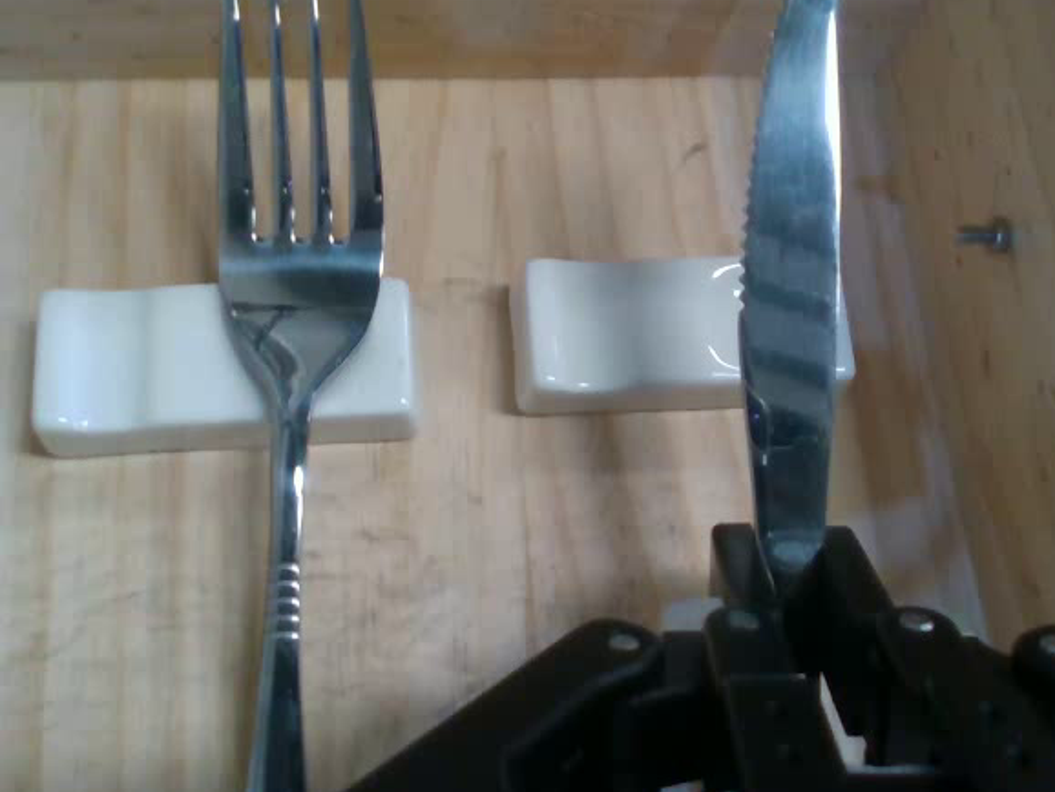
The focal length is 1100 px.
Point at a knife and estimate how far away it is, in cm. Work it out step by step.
Pixel: (793, 198)
Opposite edges: (743, 280), (838, 285)
Span in pixels = √((838 - 743)² + (285 - 280)²) = 95 px
Physical span ≈ 1.4 cm
Depth = focal length · physical span / span in pixels = 1100 · 1.4 / 95 = 16.2 cm
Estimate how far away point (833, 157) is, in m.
0.17
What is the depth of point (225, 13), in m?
0.23
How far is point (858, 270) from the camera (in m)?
0.28
